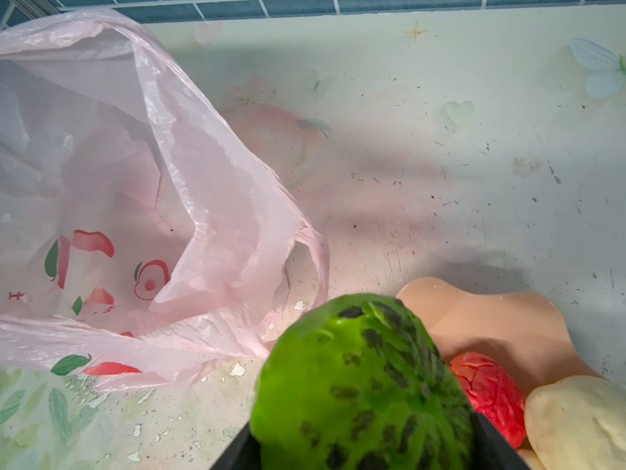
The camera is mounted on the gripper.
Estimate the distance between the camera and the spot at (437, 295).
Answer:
24.9cm
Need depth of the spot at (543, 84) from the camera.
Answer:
33.2cm
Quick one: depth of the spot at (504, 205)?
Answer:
30.4cm
